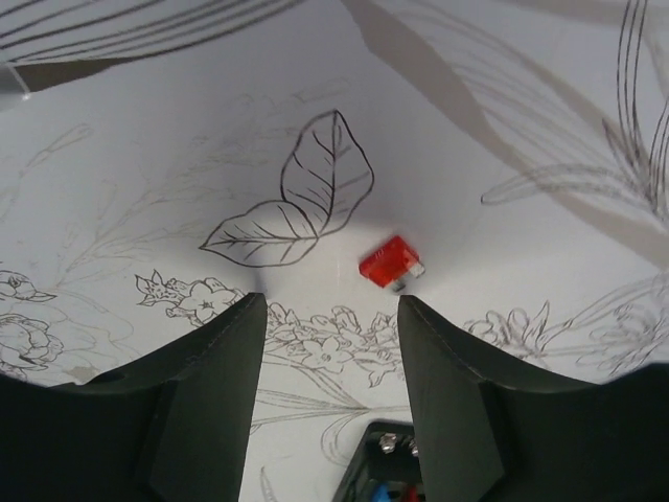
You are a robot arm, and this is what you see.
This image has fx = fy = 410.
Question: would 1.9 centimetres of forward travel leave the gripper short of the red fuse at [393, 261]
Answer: no

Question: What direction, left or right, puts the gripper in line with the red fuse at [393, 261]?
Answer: For the red fuse at [393, 261], it's right.

